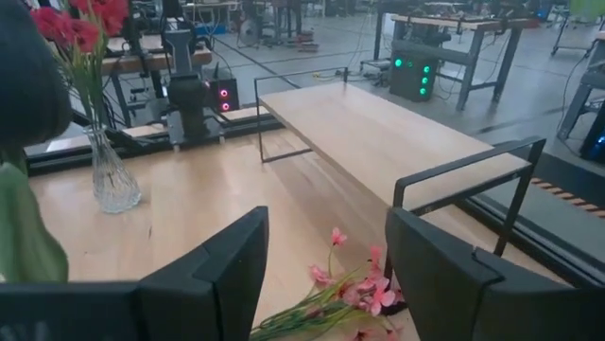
from the fingertips, is the green leaf at pixel (32,254) under 5.9 inches away
(A) No
(B) Yes
Answer:
B
